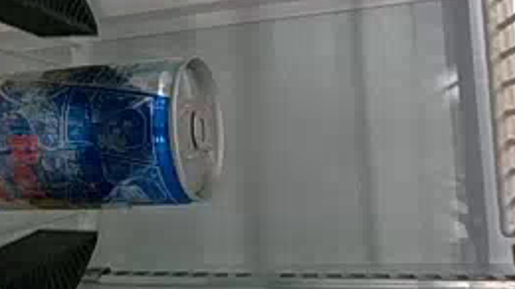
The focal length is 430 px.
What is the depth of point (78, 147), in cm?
13.3
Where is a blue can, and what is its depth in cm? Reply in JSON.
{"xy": [98, 137], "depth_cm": 13.1}
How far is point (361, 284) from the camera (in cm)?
25.1
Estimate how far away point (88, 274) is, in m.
0.29
